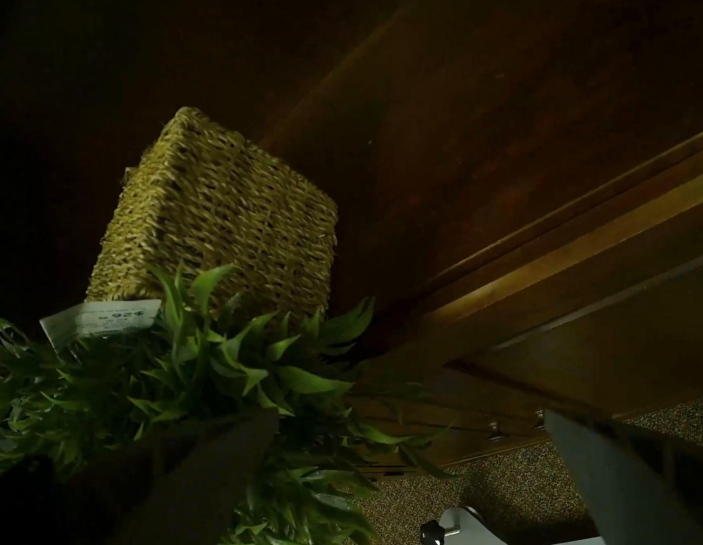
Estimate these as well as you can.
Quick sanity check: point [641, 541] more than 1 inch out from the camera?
yes

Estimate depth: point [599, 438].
roughly 3.1 inches

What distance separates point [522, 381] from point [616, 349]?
roughly 3.4 inches

